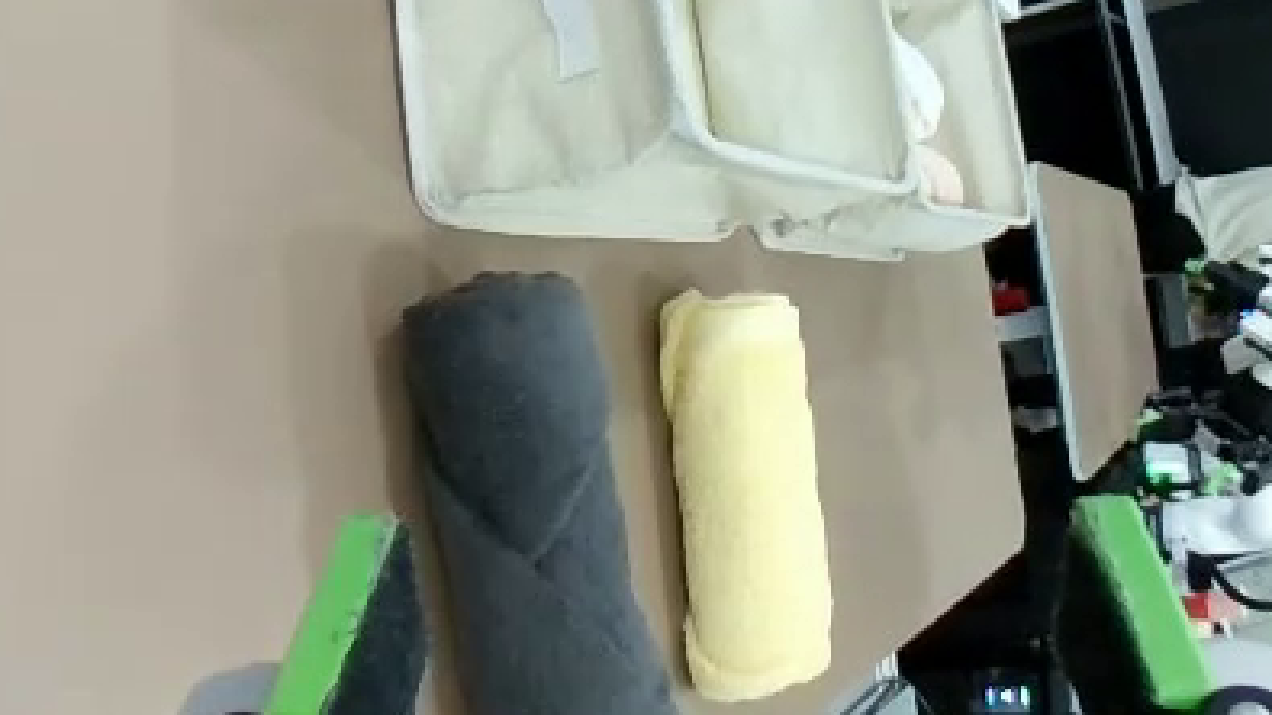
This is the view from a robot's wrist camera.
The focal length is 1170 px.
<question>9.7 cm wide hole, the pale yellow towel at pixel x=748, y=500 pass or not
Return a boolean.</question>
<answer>true</answer>
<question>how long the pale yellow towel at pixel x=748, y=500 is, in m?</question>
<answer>about 0.209 m</answer>
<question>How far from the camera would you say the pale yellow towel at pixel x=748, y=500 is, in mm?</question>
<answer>about 582 mm</answer>
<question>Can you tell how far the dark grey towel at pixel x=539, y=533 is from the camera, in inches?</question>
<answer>about 16.5 in</answer>
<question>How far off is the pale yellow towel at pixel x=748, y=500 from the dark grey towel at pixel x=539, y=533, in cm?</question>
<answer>about 18.4 cm</answer>
